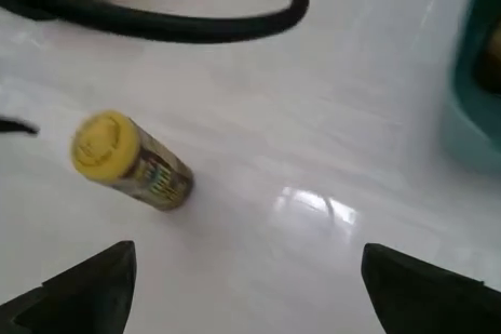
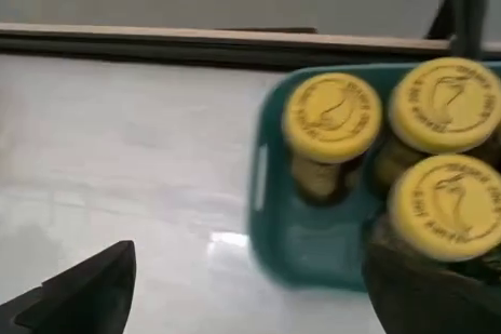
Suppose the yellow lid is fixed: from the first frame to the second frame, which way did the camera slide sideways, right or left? left
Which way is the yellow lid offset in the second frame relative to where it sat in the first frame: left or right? right
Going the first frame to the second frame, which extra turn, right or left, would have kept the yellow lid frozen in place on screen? right
